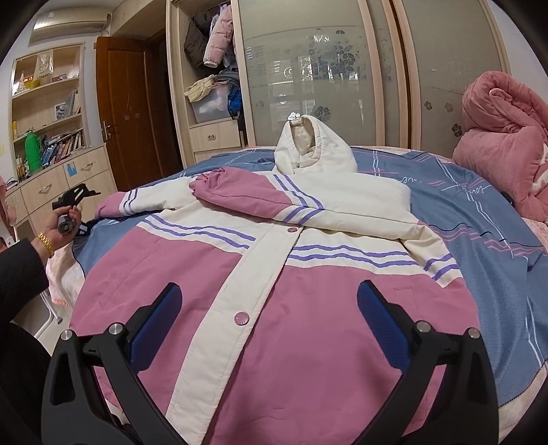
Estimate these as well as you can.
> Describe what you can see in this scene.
A bedroom has a large bed with a garment in pink and cream with blue stripes spread out over blue bedding. Behind it are a wardrobe with frosted doors, an open section holding clothes, and a wooden door, with shelves and drawers on the left. Dark gripper jaws with blue pads reach in from the bottom, and a person's arm holding a dark device shows at the left edge.
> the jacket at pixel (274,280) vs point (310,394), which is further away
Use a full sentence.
Measured from the camera, the farther of the jacket at pixel (274,280) and point (310,394) is the jacket at pixel (274,280).
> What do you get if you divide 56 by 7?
Dividing 56 by 7 gives 8.
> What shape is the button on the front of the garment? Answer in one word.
Round
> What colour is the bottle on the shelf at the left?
Green
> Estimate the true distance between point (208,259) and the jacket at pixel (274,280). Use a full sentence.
Measured in 3D, the distance from point (208,259) to the jacket at pixel (274,280) is 9.3 cm.
